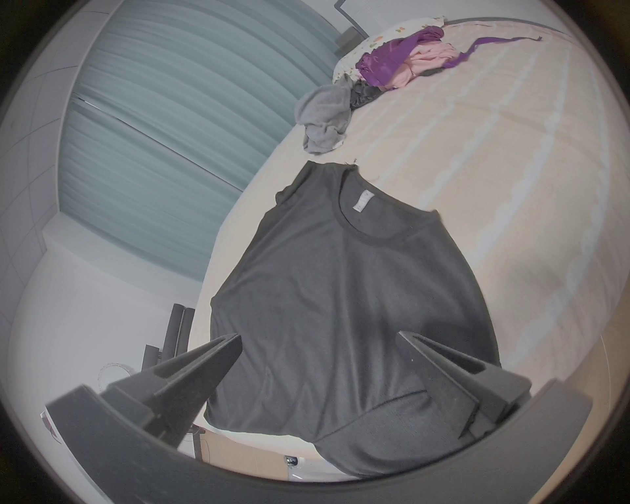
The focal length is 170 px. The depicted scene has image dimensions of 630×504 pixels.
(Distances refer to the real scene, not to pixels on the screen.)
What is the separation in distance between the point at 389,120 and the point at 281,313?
1.308ft

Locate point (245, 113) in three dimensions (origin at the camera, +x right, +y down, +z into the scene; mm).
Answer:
(-580, -1151, 1106)

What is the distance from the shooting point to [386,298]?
0.148 m

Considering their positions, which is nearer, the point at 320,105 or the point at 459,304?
the point at 459,304

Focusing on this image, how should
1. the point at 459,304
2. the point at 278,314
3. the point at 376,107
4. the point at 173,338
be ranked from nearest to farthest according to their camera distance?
1. the point at 459,304
2. the point at 278,314
3. the point at 376,107
4. the point at 173,338

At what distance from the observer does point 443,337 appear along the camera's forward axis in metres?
0.098

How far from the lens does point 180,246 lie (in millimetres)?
1823

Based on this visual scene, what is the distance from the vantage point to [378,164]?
0.773ft

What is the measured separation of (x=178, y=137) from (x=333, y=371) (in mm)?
1891

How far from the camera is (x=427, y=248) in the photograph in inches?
5.35

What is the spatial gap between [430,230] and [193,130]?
1.799 meters

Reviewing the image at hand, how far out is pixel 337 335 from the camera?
0.551 ft

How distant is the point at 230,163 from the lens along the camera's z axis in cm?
136.4

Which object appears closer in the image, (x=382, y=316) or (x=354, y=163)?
(x=382, y=316)

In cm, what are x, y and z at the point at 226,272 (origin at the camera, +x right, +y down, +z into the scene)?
(-33.2, 7.5, 59.3)

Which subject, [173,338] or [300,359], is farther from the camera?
[173,338]

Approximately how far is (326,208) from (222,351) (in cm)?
24.6

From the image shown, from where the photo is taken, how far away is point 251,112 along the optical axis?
1.111 metres

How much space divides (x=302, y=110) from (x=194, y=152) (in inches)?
56.08

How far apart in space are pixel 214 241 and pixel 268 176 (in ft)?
5.139

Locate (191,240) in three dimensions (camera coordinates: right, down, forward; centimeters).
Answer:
(-152.5, -14.7, 181.0)

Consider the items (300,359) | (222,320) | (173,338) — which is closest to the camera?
(300,359)

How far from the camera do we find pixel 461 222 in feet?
0.402
